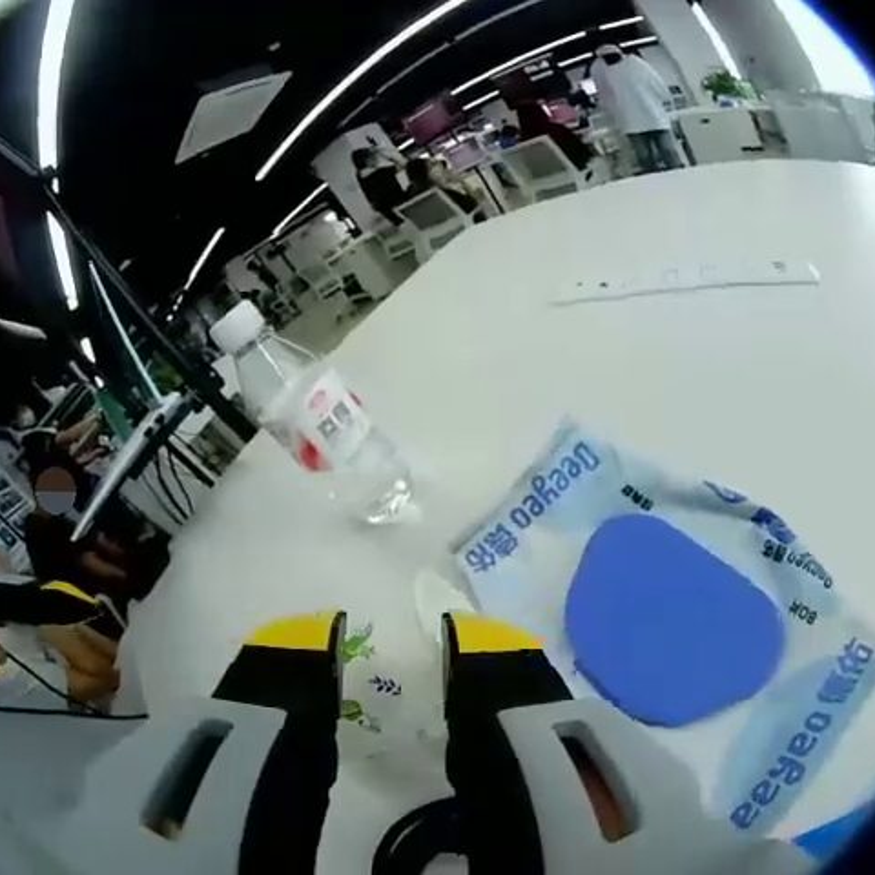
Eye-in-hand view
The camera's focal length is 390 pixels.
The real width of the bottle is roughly 2 in.
